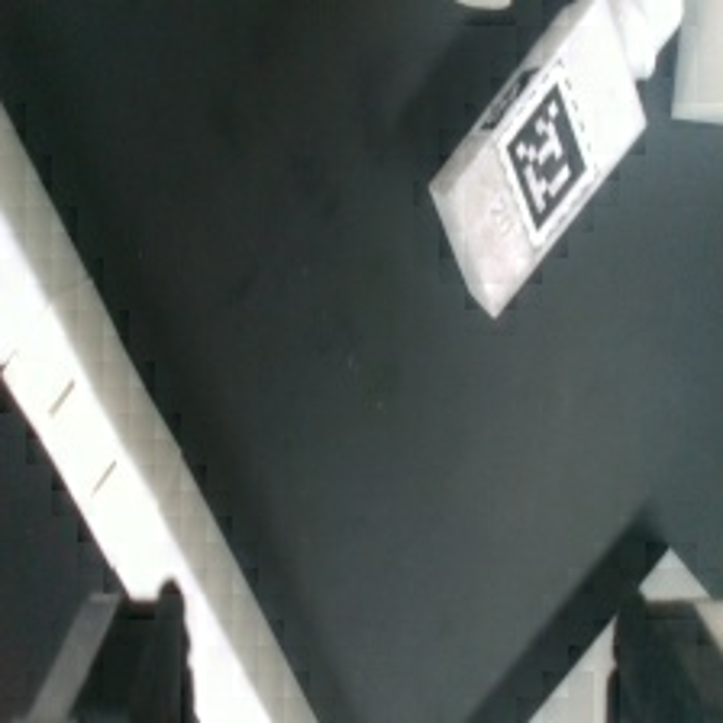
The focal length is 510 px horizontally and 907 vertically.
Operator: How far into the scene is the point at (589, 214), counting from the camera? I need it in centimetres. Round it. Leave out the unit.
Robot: 20
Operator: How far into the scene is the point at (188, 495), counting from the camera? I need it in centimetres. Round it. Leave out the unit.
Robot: 19
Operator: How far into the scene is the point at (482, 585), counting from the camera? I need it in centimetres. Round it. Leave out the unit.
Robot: 22
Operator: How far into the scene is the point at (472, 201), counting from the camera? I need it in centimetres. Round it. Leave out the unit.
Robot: 17
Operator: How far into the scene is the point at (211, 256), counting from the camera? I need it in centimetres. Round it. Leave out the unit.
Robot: 19
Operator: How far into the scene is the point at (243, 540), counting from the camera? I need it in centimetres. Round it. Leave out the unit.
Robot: 21
